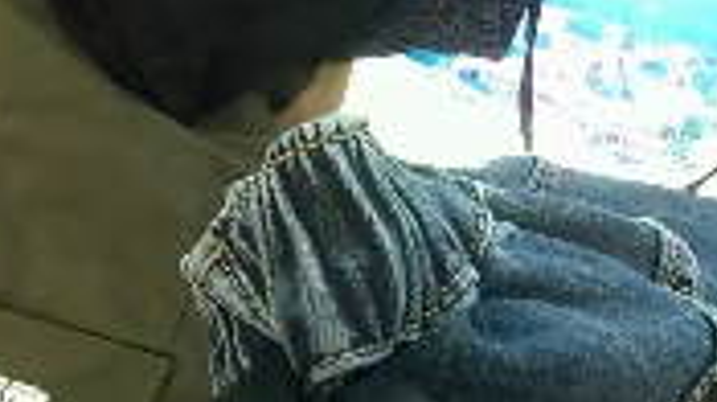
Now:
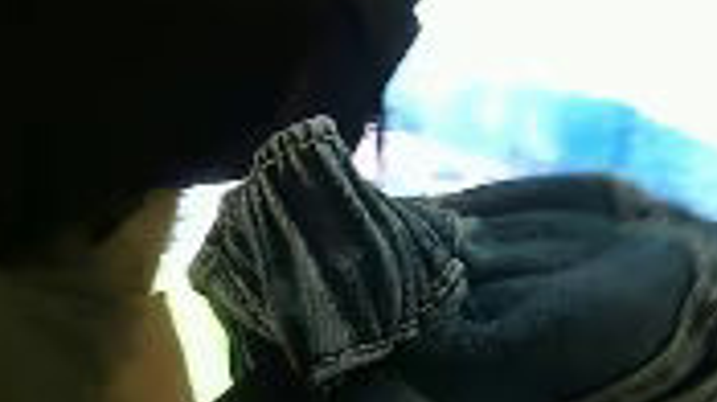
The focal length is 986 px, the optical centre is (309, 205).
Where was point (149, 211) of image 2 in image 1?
[318, 84]
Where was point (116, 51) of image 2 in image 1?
out of view
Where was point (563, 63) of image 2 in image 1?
out of view
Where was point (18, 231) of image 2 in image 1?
[200, 100]
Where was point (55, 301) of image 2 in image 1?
[236, 162]
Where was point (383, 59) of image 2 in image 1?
out of view
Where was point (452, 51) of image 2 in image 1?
out of view
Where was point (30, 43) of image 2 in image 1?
out of view
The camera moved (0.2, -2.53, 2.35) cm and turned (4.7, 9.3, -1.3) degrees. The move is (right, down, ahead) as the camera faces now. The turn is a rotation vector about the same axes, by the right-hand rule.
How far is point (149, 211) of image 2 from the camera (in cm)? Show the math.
Match in image 1: (318, 84)
Lens distortion: small
Without the rotation = (318, 84) rotated by (-4.7, -9.3, 1.3) degrees = (159, 163)
Shift in y = 163 - 211 = -48 px
Pixels from centre = 163 - 205 = -42 px
Depth = (focal length × move down - pixels from centre × move ahead) / shift = (986 × (-2.53) - (-42) × 2.35) / (-48) = (-2494.58 - (-98.7)) / (-48) = -2395.88 / (-48) = 49.9 cm
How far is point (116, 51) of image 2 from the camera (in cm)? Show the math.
Match in image 1: out of view, so can't triangulate
Depth by eye ≈ 43.0 cm
